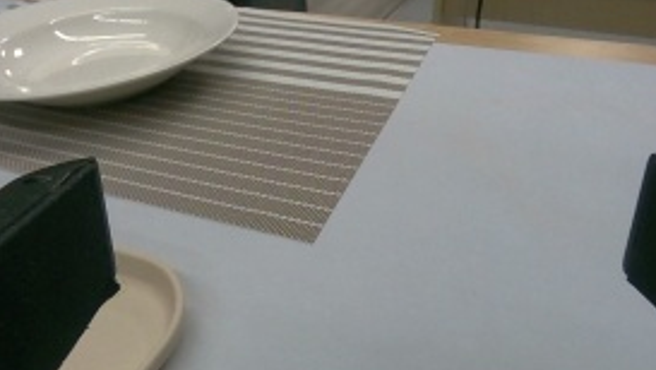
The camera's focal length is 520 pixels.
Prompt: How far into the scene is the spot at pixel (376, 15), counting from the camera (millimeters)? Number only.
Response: 2626

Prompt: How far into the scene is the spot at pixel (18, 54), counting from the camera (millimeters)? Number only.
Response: 398

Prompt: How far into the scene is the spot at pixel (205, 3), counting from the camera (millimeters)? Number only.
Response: 432

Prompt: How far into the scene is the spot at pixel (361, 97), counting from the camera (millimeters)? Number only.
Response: 358

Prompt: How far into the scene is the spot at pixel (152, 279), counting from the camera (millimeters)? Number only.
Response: 212

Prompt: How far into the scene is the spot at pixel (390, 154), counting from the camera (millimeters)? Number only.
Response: 298

